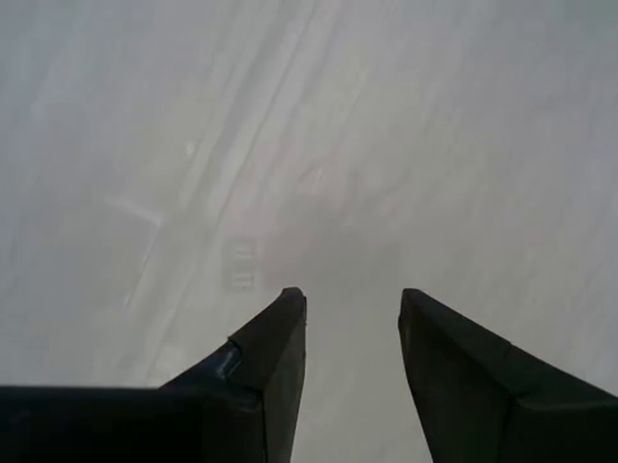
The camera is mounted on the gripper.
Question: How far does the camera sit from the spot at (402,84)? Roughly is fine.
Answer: around 23 centimetres

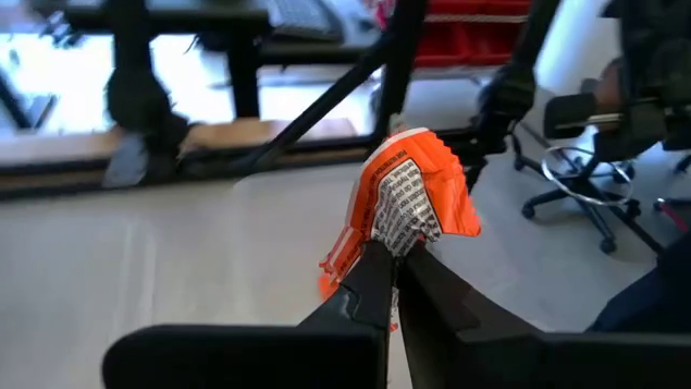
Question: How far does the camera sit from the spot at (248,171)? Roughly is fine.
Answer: around 59 centimetres

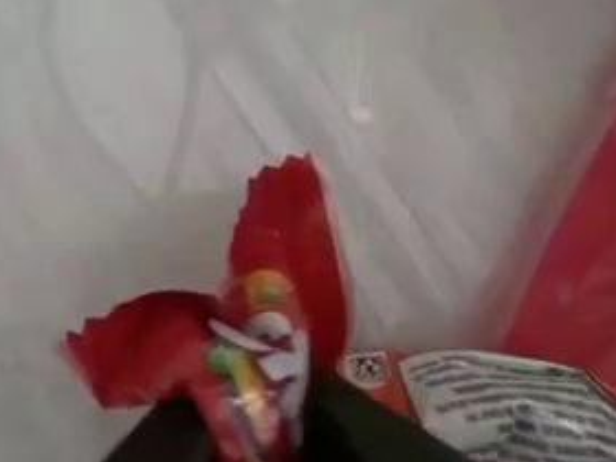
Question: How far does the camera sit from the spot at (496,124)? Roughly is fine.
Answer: around 14 centimetres

